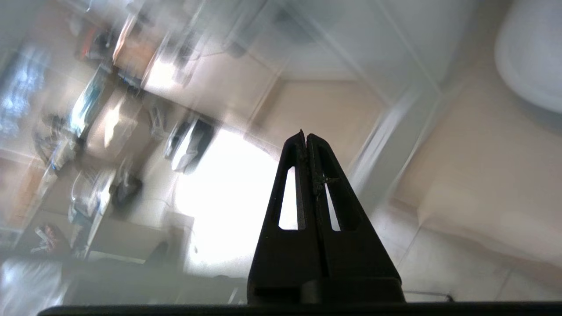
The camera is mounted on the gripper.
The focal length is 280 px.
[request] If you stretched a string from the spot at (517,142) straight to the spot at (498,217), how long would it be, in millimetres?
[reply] 88 mm
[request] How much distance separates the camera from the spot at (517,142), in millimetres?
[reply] 318 mm
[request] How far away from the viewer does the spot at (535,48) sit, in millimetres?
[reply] 299 mm
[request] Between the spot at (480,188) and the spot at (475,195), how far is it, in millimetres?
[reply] 11 mm
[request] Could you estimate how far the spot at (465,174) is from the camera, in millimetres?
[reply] 345 mm
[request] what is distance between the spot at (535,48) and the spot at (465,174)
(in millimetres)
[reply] 150 mm
